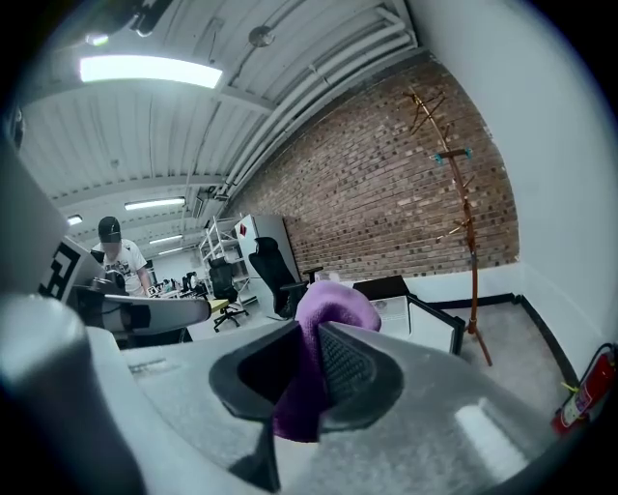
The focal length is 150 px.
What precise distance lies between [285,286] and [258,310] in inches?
68.44

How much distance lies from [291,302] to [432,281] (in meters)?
1.300

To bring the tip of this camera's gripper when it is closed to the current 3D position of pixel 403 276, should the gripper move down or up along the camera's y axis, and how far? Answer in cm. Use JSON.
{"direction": "down", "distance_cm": 22.0}

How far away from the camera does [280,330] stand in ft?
0.301

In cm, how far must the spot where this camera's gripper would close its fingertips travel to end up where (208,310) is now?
10.3

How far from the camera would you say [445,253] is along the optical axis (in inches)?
39.84

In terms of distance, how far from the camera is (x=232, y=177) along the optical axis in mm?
2242

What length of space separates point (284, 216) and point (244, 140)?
4.816 feet

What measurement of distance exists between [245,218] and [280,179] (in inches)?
31.96

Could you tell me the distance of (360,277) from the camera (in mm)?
1615

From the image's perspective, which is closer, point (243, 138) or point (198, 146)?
point (198, 146)

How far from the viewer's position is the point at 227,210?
355.1 centimetres

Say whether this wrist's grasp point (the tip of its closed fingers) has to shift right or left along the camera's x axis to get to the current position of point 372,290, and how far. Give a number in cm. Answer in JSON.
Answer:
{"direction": "right", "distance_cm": 46.7}

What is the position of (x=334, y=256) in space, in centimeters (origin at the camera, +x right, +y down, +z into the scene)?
(31.2, 8.5, 178.1)

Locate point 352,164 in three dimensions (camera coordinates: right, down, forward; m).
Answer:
(0.456, -0.891, 1.366)

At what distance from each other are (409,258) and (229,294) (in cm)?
258.5

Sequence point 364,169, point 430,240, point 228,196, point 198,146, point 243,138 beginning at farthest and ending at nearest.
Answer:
point 228,196 → point 243,138 → point 198,146 → point 364,169 → point 430,240

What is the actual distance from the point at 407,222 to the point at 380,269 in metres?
0.545

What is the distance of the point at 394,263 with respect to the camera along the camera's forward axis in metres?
1.340

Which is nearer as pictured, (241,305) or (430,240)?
(430,240)

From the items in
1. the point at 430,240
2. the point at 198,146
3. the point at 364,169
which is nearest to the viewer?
the point at 430,240

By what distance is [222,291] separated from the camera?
2.204m

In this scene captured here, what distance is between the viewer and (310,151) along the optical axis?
1636 millimetres

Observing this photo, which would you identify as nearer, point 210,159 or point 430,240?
point 430,240

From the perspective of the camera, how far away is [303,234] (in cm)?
202.4

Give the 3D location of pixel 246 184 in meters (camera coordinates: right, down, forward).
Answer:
(-1.270, -1.331, 2.673)

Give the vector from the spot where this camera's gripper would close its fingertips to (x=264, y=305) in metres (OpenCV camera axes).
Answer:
(-0.684, 0.804, 1.982)
